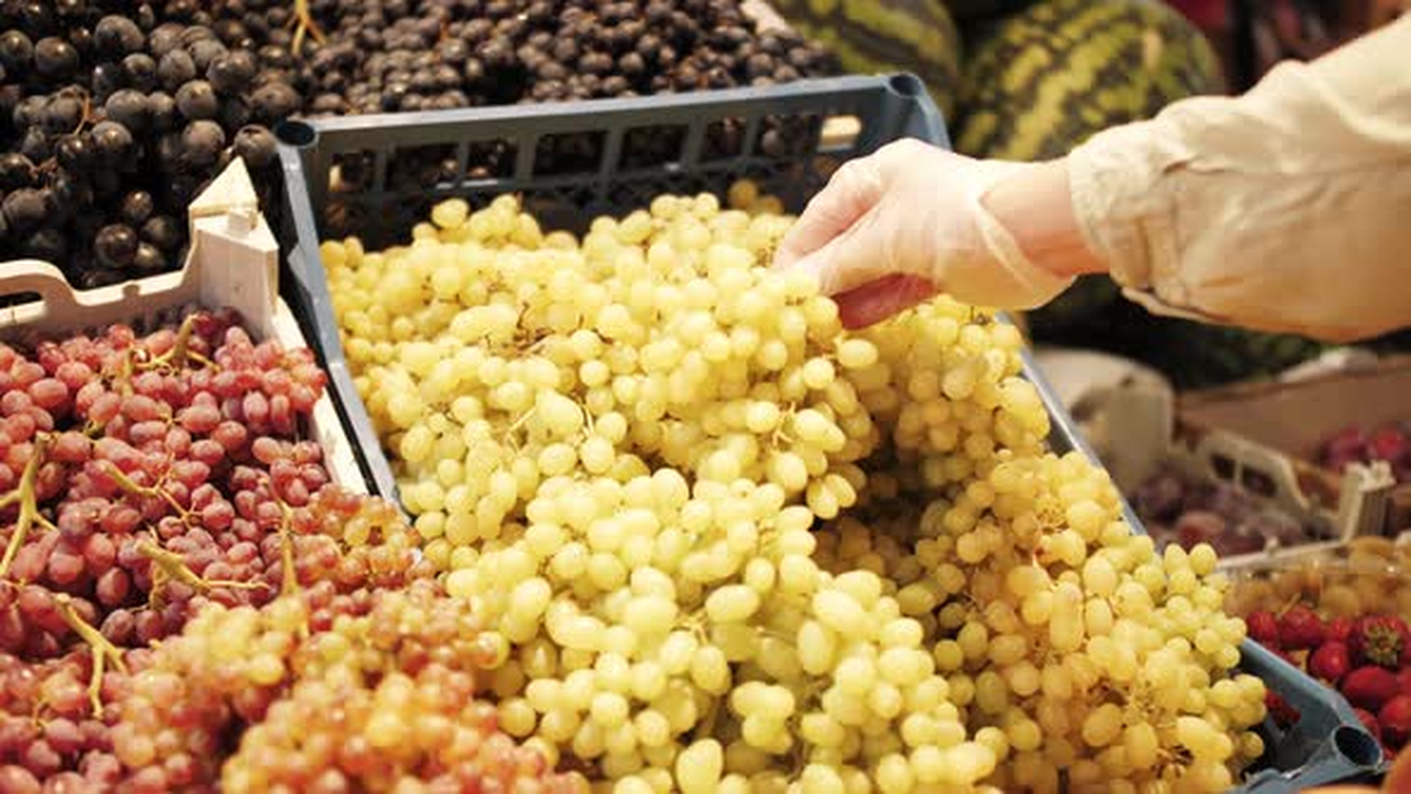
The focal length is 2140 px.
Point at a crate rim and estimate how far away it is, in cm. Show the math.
Position in the image: (608, 111)
Edge pixels: (273, 130), (924, 87)
Size in pixels = √((924 − 273)² + (130 − 87)²) = 652 px
Actual size ≈ 40.2 cm
Depth = focal length × actual size / size in pixels = 2140 × 40.2 / 652 = 131.9 cm
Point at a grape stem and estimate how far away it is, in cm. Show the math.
Position in the image: (182, 572)
Edge pixels: (137, 548), (261, 587)
Size in pixels = √((261 − 137)² + (587 − 548)²) = 130 px
Actual size ≈ 6.4 cm
Depth = focal length × actual size / size in pixels = 2140 × 6.4 / 130 = 105.4 cm
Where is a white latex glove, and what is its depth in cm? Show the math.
Position in the image: (914, 235)
Edge pixels: (795, 226), (1072, 281)
Size in pixels = √((1072 − 795)² + (281 − 226)²) = 282 px
Actual size ≈ 14.7 cm
Depth = focal length × actual size / size in pixels = 2140 × 14.7 / 282 = 111.6 cm
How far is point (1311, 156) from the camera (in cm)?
96.8
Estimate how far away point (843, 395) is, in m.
1.10
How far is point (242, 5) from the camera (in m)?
1.42
